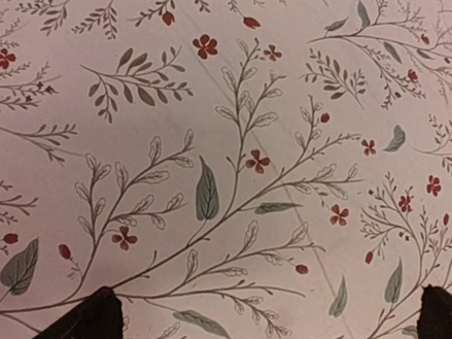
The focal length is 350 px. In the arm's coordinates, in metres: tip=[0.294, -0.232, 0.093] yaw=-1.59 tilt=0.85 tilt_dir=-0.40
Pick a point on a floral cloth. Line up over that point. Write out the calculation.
Floral cloth: at (246, 111)
Going straight down, the gripper lands at: (206, 281)
Gap right in the picture ≈ 0.021 m
Gap up in the picture ≈ 0.099 m
Picture right, in the arm's axes = (cos(yaw), sin(yaw)) = (cos(-1.59), sin(-1.59)) = (-0.019, -1.000)
Picture up, in the arm's axes = (-sin(yaw), cos(yaw)) = (1.000, -0.019)
Move = gap right * picture right + gap up * picture up = 0.021 * (-0.019, -1.000) + 0.099 * (1.000, -0.019) = (0.099, -0.023) m
Target = tip + move = (0.294, -0.232) + (0.099, -0.023) = (0.393, -0.255) m
Distance to move = sqrt(0.099^2 + (-0.023)^2) = 0.102 m
Lined up to begin with (within 0.02 m)? 0.102 >= 0.02, so no
